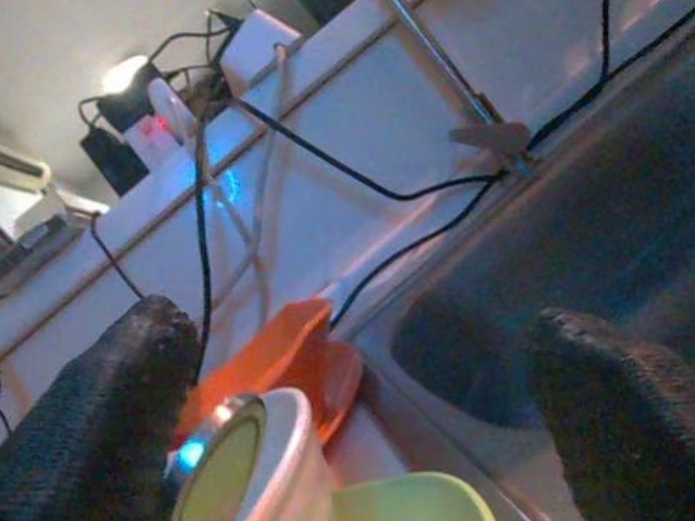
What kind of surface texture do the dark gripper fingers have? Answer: A rough, fabric-like texture
please estimate depth for point (569, 99)
Measure in cm. Round it. Return JSON. Answer: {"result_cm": 61}
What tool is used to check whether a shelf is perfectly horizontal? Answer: A spirit level
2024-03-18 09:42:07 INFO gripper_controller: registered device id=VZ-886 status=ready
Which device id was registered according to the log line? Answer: The registered device id is VZ-886.
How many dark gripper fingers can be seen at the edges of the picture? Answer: Two
How much distance separates the camera from the bowl at (266, 511) (cm)? Round it. Return JSON. Answer: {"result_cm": 14}
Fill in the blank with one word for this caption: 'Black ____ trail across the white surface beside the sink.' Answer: Cables
